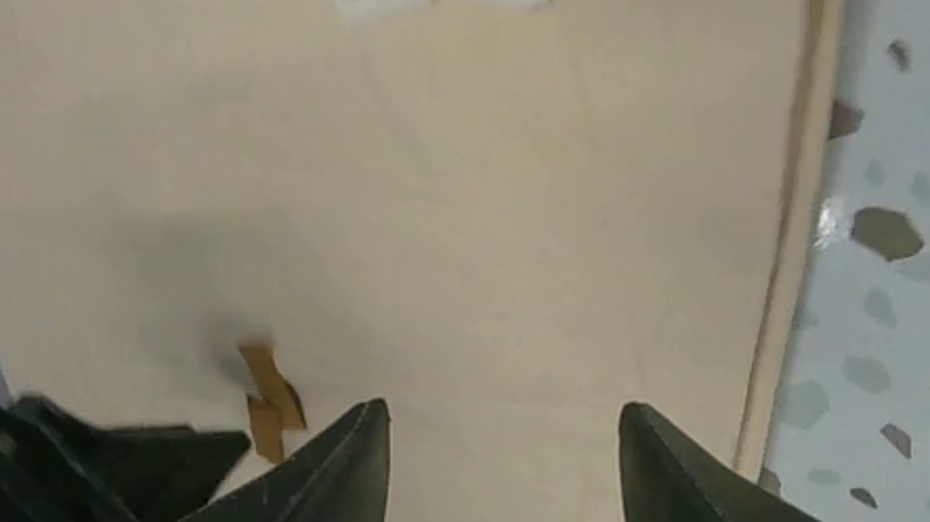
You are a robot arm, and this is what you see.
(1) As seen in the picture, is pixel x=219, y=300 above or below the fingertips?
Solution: Above.
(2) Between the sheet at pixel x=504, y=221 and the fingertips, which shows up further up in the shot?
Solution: The sheet at pixel x=504, y=221.
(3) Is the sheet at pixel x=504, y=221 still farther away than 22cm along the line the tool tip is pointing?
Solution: No.
